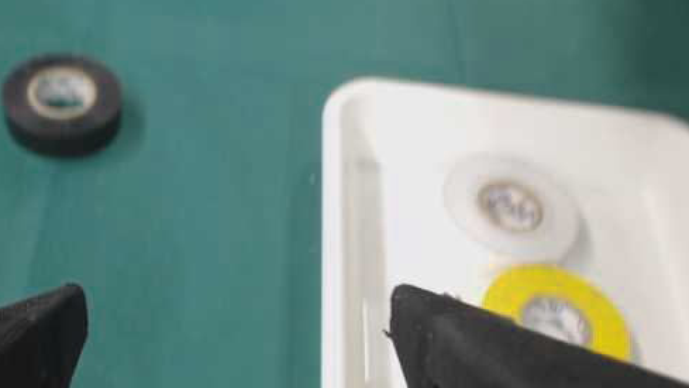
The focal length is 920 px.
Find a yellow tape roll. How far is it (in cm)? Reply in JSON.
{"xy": [547, 299], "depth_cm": 45.8}
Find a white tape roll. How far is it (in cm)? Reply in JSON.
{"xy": [503, 201], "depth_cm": 52.1}
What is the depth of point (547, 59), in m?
0.61
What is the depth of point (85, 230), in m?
0.47
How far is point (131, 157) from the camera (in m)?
0.51
